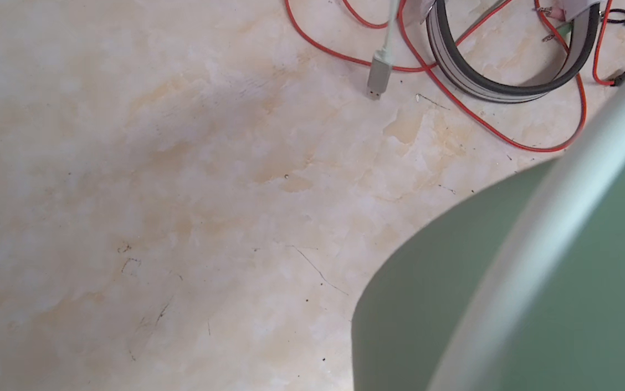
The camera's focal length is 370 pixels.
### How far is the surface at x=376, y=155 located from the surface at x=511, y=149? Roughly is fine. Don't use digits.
thirteen centimetres

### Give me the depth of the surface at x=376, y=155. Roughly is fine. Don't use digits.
thirty-four centimetres

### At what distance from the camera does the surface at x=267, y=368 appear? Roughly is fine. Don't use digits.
thirty centimetres

